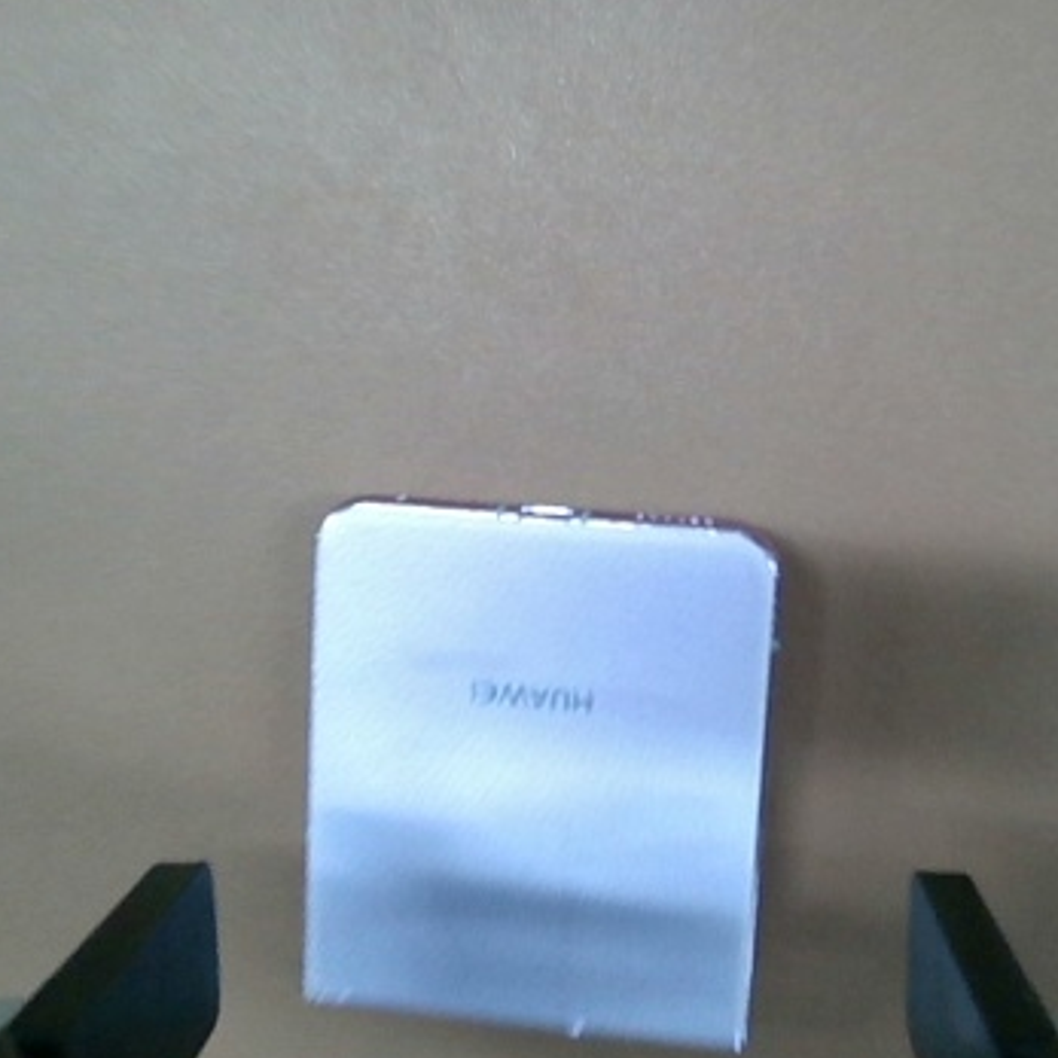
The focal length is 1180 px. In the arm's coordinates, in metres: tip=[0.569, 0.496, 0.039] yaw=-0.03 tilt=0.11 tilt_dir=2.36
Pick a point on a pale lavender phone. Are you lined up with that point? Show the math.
Pale lavender phone: at (541, 772)
Spot straight below the gripper: (594, 837)
Offset right in the image ≈ -0.008 m
Offset up in the image ≈ 0.011 m
Image right, in the arm's axes = (cos(yaw), sin(yaw)) = (cos(-0.03), sin(-0.03)) = (1.000, -0.030)
Image up, in the arm's axes = (-sin(yaw), cos(yaw)) = (0.030, 1.000)
Move = offset right × image right + offset up × image up = -0.008 × (1.000, -0.030) + 0.011 × (0.030, 1.000) = (-0.008, 0.011) m
Target = tip + move = (0.569, 0.496) + (-0.008, 0.011) = (0.561, 0.507) m
Distance to move = √((-0.008)² + 0.011²) = 0.014 m
Lined up (within 0.02 m)? 0.014 < 0.02, so yes
